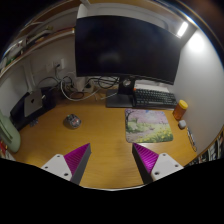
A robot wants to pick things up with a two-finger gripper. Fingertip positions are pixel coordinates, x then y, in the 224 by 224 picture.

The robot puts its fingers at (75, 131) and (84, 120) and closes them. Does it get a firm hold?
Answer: No

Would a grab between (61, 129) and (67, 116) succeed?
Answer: No

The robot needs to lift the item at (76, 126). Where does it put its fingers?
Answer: [[66, 124], [82, 119]]

